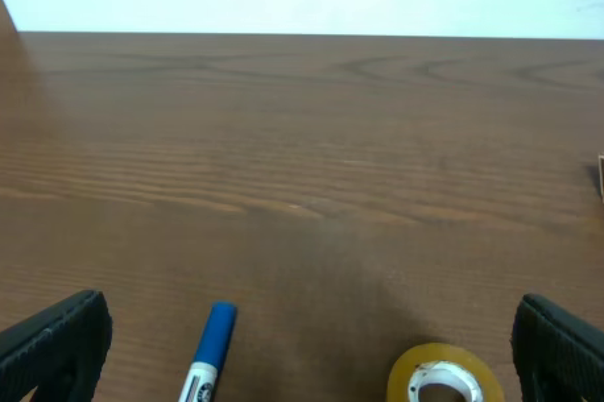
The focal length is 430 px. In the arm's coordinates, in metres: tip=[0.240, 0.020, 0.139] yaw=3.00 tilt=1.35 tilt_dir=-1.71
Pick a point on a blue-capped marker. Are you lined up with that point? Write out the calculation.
Blue-capped marker: at (210, 347)
Where the gripper would land if lowered straight down: below the picture
Gap right in the picture: about -0.057 m
Gap up in the picture: about 0.068 m
Picture right, in the arm's axes = (cos(yaw), sin(yaw)) = (cos(3.00), sin(3.00)) = (-0.990, 0.141)
Picture up, in the arm's axes = (-sin(yaw), cos(yaw)) = (-0.141, -0.990)
Move = gap right * picture right + gap up * picture up = -0.057 * (-0.990, 0.141) + 0.068 * (-0.141, -0.990) = (0.047, -0.075) m
Target = tip + move = (0.240, 0.020) + (0.047, -0.075) = (0.287, -0.055) m
Distance to move = sqrt(0.047^2 + (-0.075)^2) = 0.089 m
Lined up (within 0.02 m)? 0.089 >= 0.02, so no
